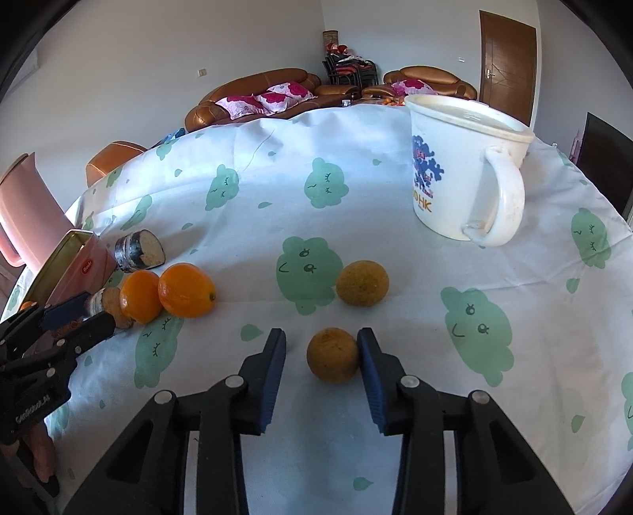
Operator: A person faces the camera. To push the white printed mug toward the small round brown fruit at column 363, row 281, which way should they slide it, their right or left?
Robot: right
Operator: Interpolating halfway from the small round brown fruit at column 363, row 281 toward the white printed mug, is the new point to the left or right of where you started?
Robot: right
